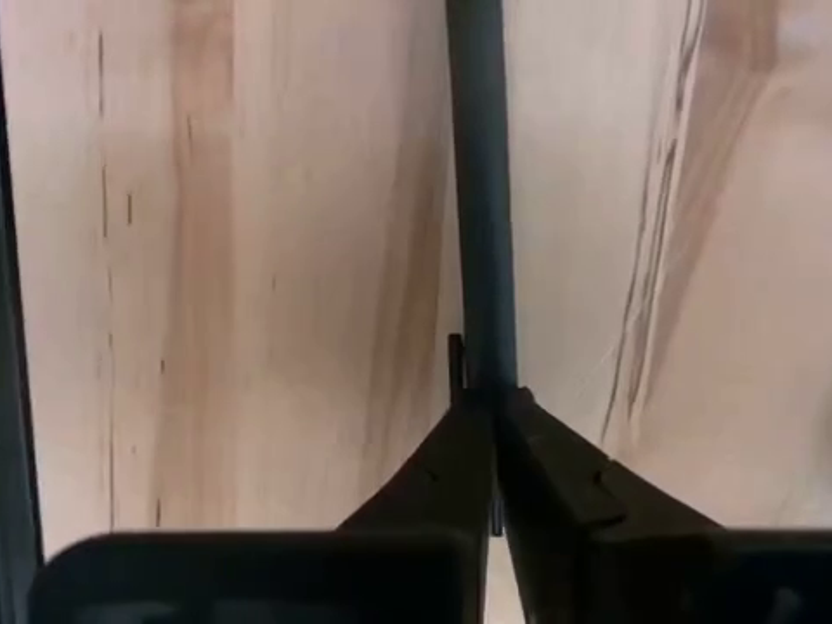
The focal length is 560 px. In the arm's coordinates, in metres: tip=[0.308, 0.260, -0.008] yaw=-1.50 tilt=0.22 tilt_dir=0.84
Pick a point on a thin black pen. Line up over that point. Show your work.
Thin black pen: pixel (481, 191)
Going straight down, the gripper lands at: (501, 406)
Offset right in the image ≈ -0.004 m
Offset up in the image ≈ 0.040 m
Image right, in the arm's axes = (cos(yaw), sin(yaw)) = (cos(-1.50), sin(-1.50)) = (0.071, -0.997)
Image up, in the arm's axes = (-sin(yaw), cos(yaw)) = (0.997, 0.071)
Move = offset right × image right + offset up × image up = -0.004 × (0.071, -0.997) + 0.040 × (0.997, 0.071) = (0.040, 0.007) m
Goal = tip + move = (0.308, 0.260) + (0.040, 0.007) = (0.348, 0.267) m
Distance to move = √(0.040² + 0.007²) = 0.041 m
Already lined up (within 0.02 m)? 0.041 ≥ 0.02, so no
